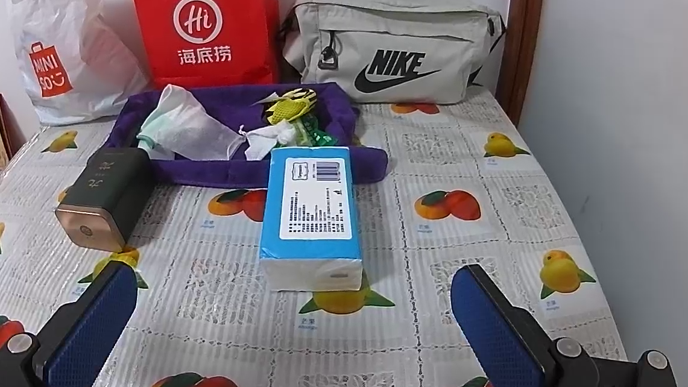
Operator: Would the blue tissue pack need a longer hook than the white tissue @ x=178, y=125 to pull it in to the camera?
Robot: no
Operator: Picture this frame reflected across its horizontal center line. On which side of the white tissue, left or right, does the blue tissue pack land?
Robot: right
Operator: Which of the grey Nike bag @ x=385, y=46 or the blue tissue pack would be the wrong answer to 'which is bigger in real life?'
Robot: the blue tissue pack
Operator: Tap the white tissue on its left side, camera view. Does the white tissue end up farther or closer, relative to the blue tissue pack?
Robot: closer
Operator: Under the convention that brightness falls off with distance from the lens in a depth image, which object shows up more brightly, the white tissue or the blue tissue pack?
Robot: the blue tissue pack
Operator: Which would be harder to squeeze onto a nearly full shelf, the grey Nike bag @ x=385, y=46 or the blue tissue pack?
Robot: the grey Nike bag
